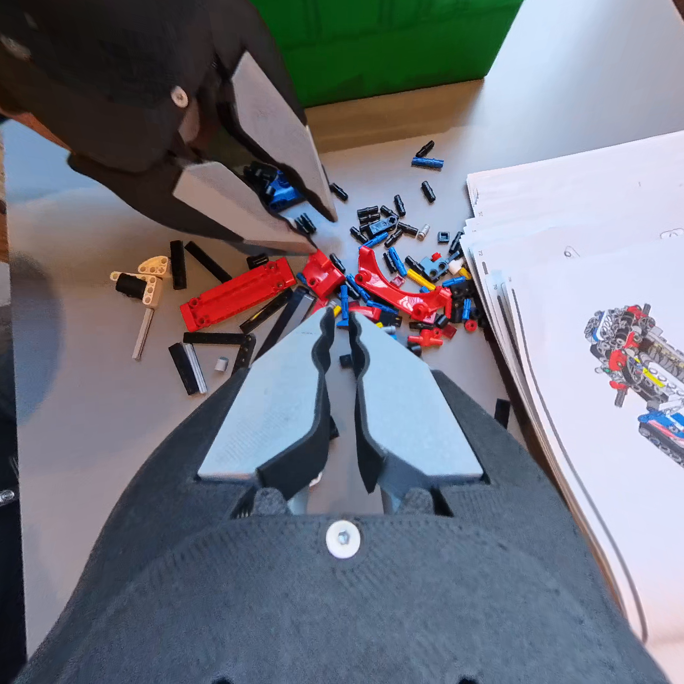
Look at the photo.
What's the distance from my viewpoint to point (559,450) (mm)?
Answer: 158
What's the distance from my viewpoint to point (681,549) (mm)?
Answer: 134
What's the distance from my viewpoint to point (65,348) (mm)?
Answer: 228
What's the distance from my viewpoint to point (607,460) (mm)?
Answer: 153
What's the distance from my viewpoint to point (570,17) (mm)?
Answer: 234
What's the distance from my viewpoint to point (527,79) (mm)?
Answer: 229
